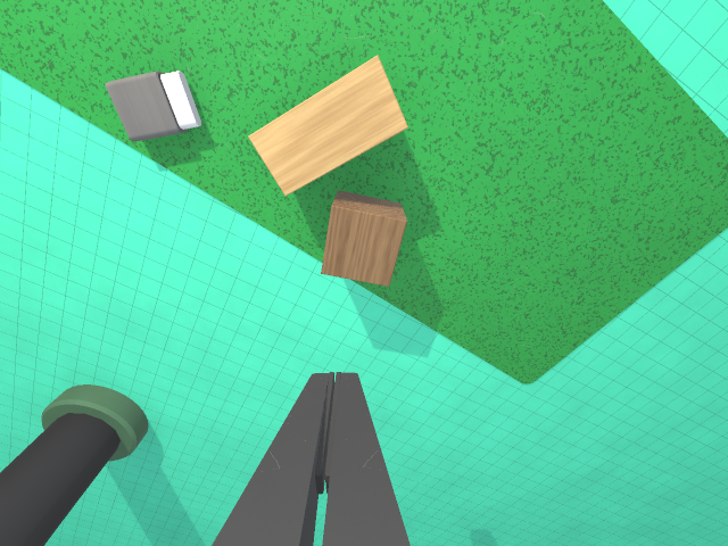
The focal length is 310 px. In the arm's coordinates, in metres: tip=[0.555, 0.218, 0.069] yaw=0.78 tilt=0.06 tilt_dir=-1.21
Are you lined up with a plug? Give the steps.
Plug: at (154, 105)
Going straight down, the gripper lands at: (350, 267)
Offset right in the picture ≈ -0.117 m
Offset up in the picture ≈ 0.092 m
Picture right, in the arm's axes = (cos(yaw), sin(yaw)) = (cos(0.78), sin(0.78)) = (0.711, 0.703)
Picture up, in the arm's axes = (-sin(yaw), cos(yaw)) = (-0.703, 0.711)
Move = offset right · picture right + offset up · picture up = -0.117 · (0.711, 0.703) + 0.092 · (-0.703, 0.711) = (-0.148, -0.017) m
Target = tip + move = (0.555, 0.218) + (-0.148, -0.017) = (0.407, 0.201) m
Distance to move = √((-0.148)² + (-0.017)²) = 0.149 m
Lined up (within 0.02 m)? 0.149 ≥ 0.02, so no
